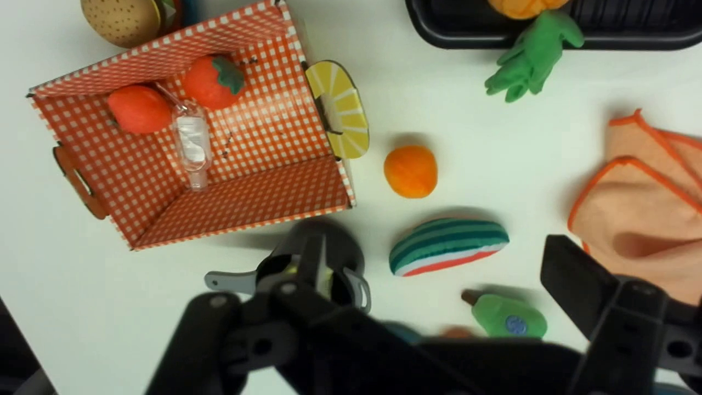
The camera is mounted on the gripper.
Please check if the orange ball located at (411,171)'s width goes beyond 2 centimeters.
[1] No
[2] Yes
[2] Yes
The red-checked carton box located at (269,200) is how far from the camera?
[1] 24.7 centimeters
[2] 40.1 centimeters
[2] 40.1 centimeters
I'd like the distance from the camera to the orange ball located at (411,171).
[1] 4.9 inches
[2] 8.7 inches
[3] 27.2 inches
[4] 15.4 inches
[4] 15.4 inches
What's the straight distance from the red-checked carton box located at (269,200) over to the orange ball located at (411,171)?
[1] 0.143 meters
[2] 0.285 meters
[1] 0.143 meters
